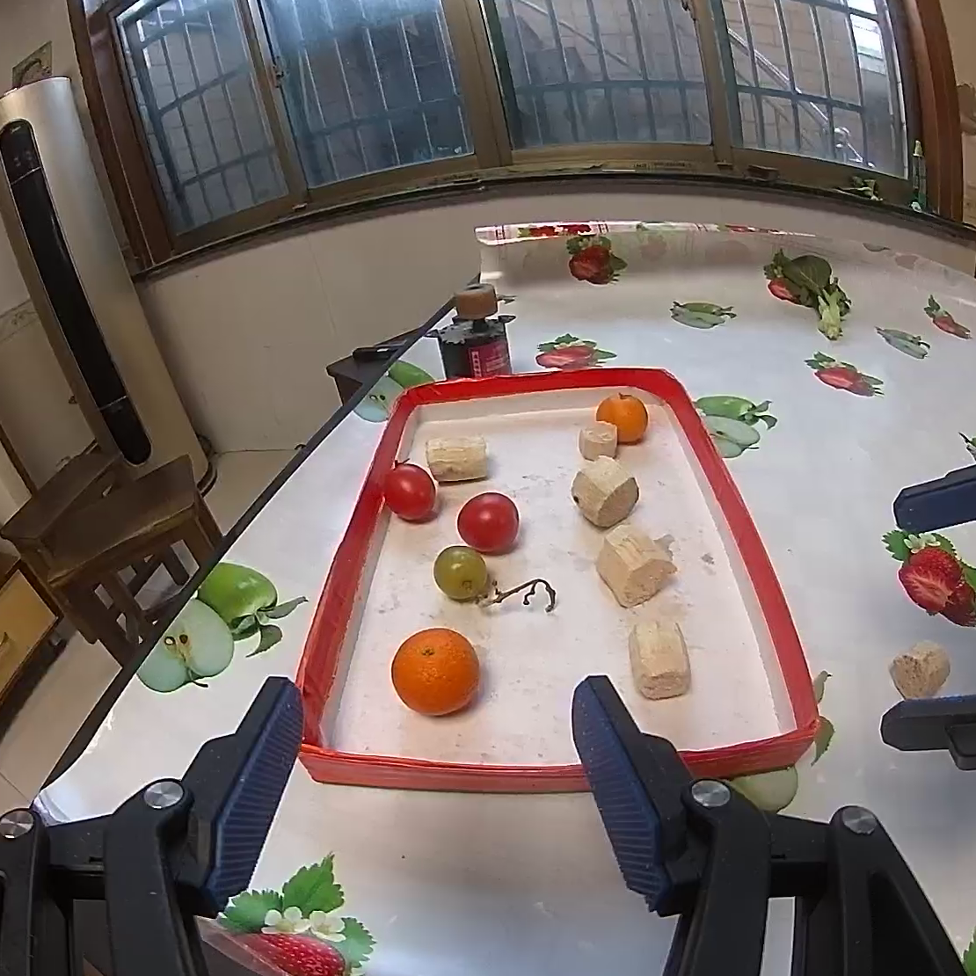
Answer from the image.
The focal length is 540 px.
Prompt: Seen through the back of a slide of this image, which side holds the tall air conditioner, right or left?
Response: right

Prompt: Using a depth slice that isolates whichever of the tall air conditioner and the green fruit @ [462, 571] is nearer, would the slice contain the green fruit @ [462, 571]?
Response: yes

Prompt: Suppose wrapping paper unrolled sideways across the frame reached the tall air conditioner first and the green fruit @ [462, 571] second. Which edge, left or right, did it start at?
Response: left

